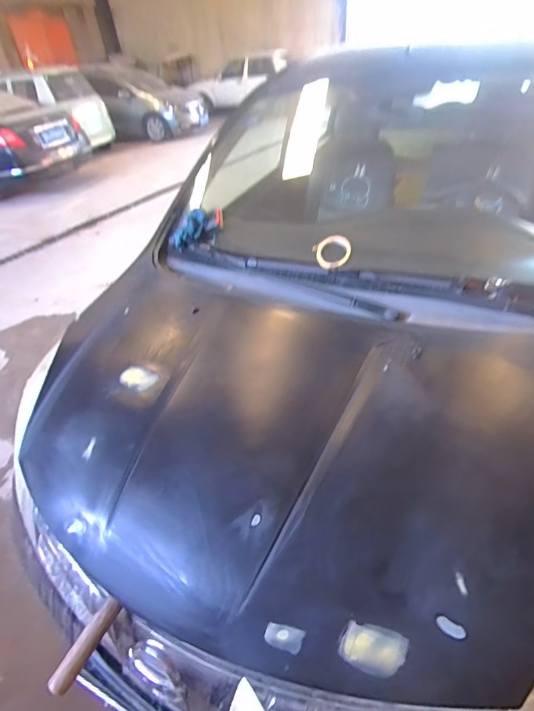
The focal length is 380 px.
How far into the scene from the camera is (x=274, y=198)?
2157 millimetres

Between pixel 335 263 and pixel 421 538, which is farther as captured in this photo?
pixel 335 263

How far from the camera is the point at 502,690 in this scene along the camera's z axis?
0.500 metres

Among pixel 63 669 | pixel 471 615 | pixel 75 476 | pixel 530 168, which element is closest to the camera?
pixel 471 615

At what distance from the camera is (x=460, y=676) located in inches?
19.93

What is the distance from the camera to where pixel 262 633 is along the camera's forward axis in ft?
1.829

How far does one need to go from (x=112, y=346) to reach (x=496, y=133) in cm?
214.6

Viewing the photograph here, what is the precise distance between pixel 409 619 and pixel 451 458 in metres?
0.240

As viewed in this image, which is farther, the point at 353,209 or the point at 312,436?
the point at 353,209

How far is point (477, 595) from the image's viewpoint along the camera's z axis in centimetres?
53.6

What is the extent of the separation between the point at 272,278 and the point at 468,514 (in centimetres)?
80.9

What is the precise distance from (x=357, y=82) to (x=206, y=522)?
2.363 meters

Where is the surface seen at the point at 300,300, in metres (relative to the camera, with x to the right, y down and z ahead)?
(0.094, -0.156, 1.083)

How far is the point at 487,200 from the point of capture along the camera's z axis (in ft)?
6.544

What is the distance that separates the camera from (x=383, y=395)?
0.729m

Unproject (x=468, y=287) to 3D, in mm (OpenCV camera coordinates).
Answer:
(508, -171, 965)

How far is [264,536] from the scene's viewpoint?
60.9cm

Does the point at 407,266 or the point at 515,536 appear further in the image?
the point at 407,266

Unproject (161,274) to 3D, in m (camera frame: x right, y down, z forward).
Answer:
(-0.351, -0.269, 1.274)

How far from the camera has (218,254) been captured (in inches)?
50.53

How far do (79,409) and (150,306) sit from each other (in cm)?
37.3

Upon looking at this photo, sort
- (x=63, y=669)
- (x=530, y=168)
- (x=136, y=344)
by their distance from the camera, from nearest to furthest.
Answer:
(x=63, y=669) < (x=136, y=344) < (x=530, y=168)

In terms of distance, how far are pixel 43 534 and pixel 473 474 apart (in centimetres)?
94.6
